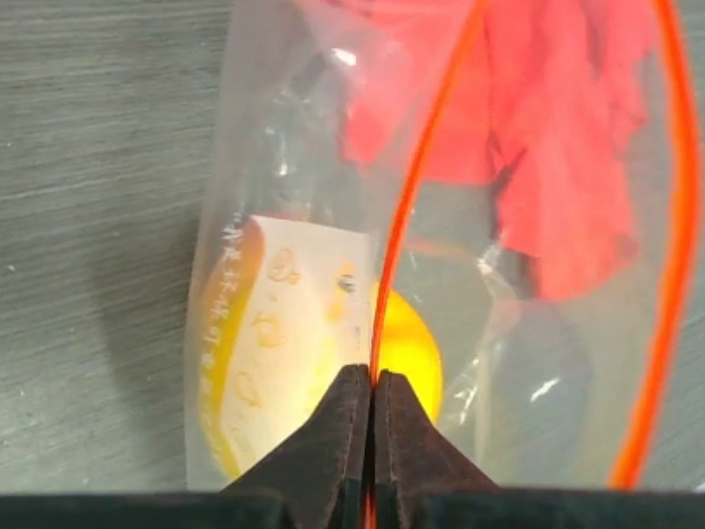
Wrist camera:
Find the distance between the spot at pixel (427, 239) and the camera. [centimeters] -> 39.4 cm
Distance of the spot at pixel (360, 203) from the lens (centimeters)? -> 35.8 cm
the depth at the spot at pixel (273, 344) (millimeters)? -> 198 mm
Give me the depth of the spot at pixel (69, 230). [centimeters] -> 29.4 cm
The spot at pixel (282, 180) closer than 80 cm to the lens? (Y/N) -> Y
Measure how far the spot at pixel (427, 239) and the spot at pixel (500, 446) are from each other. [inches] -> 5.9 in
